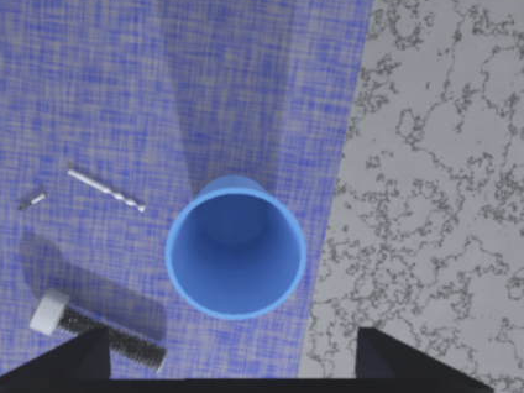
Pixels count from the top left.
how far do my fingers have to go to hit the drill bit, each way
In cm, please.
9.1 centimeters left, 0.8 centimeters up and 18.5 centimeters forward
Give me the fingertip distance to the bolt at x=64, y=318. In cm, please.
22.1 centimeters
How much farther forward along the tool axis is the cup than the fingertips? In cm, please.
17.7 centimeters
Relative to where the hand is now, is the bolt at x=33, y=200 left or right?
left
Which direction, left or right, aligns the end effector with point x=111, y=335?
left
Sideways, where's the cup compared to the fingertips? In cm, please.
0.3 centimeters right
